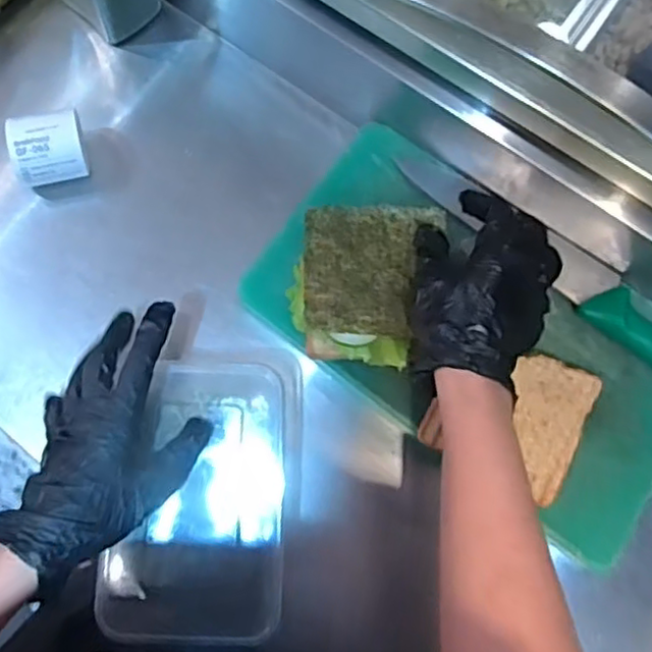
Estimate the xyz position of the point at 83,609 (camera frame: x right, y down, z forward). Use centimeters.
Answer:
(-15.7, 17.7, 44.2)

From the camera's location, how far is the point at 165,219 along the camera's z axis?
550 millimetres

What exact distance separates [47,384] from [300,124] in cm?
31.1

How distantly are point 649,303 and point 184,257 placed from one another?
14.81 inches

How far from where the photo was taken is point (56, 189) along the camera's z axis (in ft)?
1.747

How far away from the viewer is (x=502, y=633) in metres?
0.366

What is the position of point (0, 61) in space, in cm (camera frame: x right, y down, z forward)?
(-33.0, -26.5, 59.8)

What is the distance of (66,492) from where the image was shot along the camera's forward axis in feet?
1.257

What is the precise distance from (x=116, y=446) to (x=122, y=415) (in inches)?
0.78

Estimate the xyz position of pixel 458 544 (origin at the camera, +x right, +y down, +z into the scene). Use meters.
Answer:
(0.068, 0.113, 0.388)

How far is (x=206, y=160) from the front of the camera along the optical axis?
568 millimetres

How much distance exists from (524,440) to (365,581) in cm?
15.0

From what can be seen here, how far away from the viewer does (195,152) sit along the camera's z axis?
568mm

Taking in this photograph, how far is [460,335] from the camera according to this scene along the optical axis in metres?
0.409

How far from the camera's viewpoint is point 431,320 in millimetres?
422

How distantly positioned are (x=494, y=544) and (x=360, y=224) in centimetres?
22.7

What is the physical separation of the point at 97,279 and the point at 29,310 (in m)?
0.059

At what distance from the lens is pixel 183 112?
0.577m
